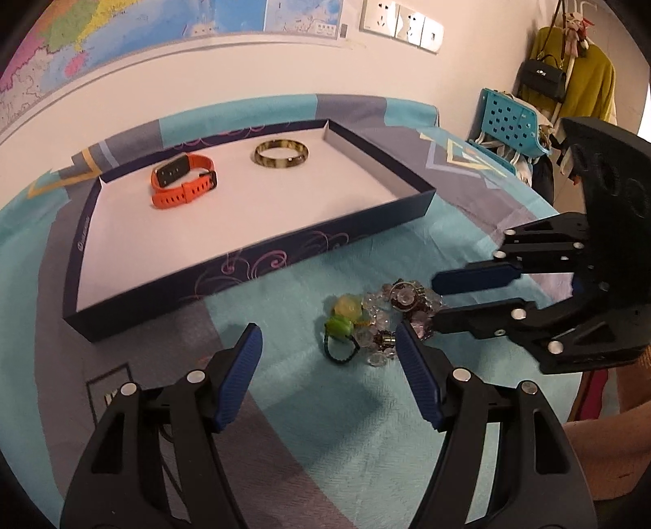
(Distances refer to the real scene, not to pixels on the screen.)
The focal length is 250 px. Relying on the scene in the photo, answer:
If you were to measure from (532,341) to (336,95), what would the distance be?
1.486 feet

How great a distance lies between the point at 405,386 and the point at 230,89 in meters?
0.402

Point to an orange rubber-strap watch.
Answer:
(183, 183)

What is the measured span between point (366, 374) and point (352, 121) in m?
0.438

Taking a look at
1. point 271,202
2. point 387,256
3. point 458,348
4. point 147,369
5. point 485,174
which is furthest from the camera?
point 485,174

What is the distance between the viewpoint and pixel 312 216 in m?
0.200

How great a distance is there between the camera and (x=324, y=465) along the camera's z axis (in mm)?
89

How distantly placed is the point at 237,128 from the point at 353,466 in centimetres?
39.5

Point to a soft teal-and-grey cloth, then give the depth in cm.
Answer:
(325, 407), 11.0 cm

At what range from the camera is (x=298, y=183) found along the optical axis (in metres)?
0.229

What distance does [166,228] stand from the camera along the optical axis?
0.557 ft

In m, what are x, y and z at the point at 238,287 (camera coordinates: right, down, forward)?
(-0.056, 0.016, 0.149)

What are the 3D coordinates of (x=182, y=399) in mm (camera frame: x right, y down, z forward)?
(-46, 44, 61)

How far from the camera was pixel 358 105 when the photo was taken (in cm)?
40.4

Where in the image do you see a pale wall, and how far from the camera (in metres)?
(243, 77), 0.278 metres

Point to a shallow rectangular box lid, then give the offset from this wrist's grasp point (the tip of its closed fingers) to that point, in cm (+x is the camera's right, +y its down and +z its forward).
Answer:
(252,268), offset (-4.4, -3.1, 1.4)

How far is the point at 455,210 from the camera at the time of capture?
24.0 cm

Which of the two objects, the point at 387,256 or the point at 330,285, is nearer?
the point at 330,285

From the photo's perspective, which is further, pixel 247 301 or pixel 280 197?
pixel 280 197

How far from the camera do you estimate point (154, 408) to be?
58mm

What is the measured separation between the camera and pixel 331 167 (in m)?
0.260
